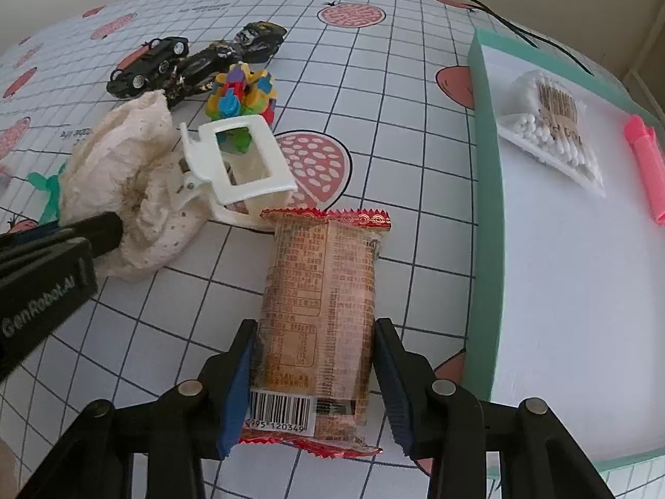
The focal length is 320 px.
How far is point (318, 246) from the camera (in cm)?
11.9
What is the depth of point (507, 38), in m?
0.187
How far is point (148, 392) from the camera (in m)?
0.117
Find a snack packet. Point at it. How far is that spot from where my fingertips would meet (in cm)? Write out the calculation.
Where the fingertips would meet: pixel (315, 333), depth ≈ 12.9 cm
Snack packet: pixel (311, 366), depth ≈ 9.8 cm
Ahead = object depth - fingertip depth = 9.8 - 12.9 = -3.1 cm
Right of the fingertips ≈ -0.1 cm
Down from the fingertips ≈ 0.3 cm
Total distance = √(ahead² + right² + down²) = √((-3.1)² + (-0.1)² + 0.3²) = 3.1 cm
